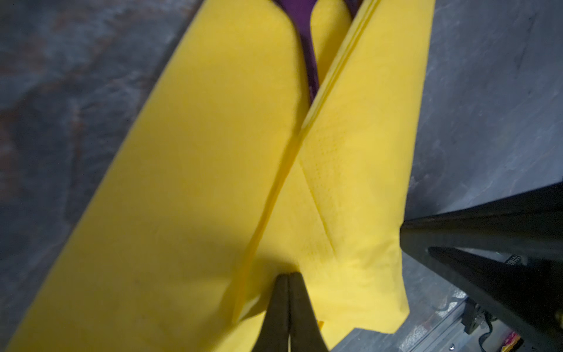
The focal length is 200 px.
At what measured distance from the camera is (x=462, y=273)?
104 mm

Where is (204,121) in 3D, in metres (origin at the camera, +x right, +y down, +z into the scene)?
(-0.025, -0.015, 0.061)

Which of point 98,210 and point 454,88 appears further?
point 454,88

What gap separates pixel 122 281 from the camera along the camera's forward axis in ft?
0.21

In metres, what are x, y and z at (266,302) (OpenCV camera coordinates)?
(-0.008, 0.054, 0.089)

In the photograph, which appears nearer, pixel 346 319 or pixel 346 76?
pixel 346 76

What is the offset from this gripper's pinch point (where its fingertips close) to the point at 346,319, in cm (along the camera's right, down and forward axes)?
(3.5, 2.6, 1.7)

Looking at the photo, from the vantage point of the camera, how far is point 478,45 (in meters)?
0.11

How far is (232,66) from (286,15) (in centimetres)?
2.2

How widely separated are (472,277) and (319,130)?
0.11 m

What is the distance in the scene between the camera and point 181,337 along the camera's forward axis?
80 mm

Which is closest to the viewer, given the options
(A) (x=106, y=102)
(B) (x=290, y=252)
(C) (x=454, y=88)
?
(A) (x=106, y=102)

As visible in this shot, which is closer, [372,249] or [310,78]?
[310,78]

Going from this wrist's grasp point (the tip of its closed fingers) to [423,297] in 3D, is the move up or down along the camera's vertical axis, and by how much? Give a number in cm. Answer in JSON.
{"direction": "down", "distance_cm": 5.5}

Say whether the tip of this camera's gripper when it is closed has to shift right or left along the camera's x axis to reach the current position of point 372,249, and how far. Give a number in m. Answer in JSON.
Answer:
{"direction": "right", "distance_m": 0.047}

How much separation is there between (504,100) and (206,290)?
0.696ft

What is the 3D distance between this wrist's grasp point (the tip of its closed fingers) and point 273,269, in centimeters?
1.5

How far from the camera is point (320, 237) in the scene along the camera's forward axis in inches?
3.51

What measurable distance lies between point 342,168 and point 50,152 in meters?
0.09

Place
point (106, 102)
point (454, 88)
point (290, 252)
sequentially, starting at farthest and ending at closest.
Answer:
1. point (454, 88)
2. point (290, 252)
3. point (106, 102)

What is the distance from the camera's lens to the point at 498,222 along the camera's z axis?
90 mm

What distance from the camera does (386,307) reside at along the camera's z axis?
117 millimetres

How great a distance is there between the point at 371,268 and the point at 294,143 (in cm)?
7.9

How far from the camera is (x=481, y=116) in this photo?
5.12 inches

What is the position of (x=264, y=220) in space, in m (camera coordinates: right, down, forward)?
(-0.008, 0.017, 0.079)

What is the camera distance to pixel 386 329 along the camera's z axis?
4.94 inches

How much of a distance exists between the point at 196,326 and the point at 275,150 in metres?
0.07
